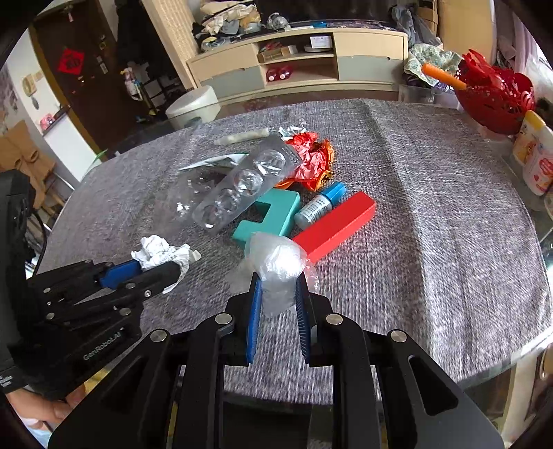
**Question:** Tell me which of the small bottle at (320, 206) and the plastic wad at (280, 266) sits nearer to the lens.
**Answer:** The plastic wad

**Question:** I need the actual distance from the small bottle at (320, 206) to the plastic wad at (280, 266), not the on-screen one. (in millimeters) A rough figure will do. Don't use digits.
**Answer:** Eighty-two millimetres

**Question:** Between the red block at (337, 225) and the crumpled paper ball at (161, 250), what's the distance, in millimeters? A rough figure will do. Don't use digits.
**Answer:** One hundred forty-one millimetres

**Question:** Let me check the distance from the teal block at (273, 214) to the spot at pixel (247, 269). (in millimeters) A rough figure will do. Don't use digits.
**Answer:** Sixty-nine millimetres

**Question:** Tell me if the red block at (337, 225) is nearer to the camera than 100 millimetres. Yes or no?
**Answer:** No

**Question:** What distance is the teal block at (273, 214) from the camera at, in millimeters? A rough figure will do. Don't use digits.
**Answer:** One hundred seventy-nine millimetres

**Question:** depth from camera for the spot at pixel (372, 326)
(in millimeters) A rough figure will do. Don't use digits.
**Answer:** One hundred twenty-nine millimetres

